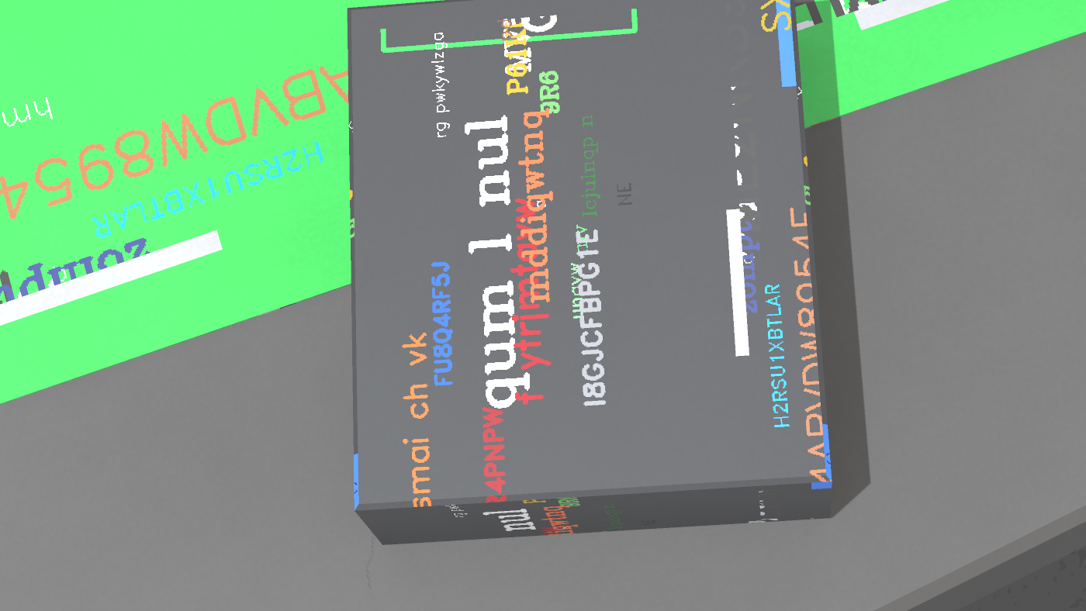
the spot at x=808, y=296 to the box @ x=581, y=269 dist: 3.5 centimetres.
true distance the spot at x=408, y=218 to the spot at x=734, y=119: 5.3 centimetres.
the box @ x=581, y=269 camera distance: 36.8 centimetres.
